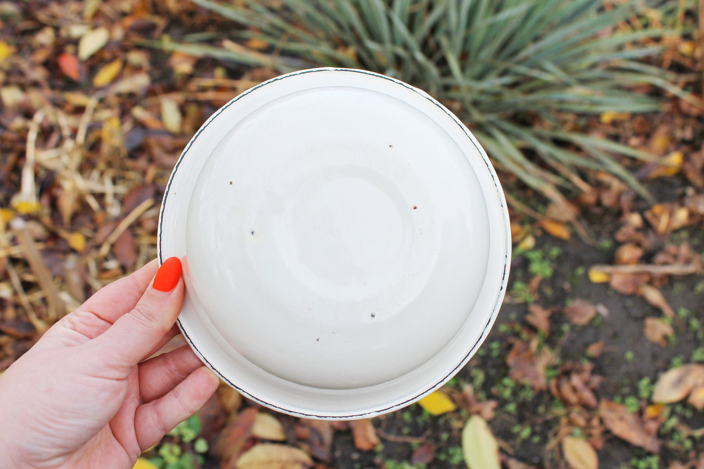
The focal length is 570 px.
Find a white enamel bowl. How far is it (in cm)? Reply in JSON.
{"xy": [335, 243], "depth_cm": 28.5}
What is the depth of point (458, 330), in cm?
31.6
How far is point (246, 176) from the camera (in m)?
0.287
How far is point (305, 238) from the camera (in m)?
0.284
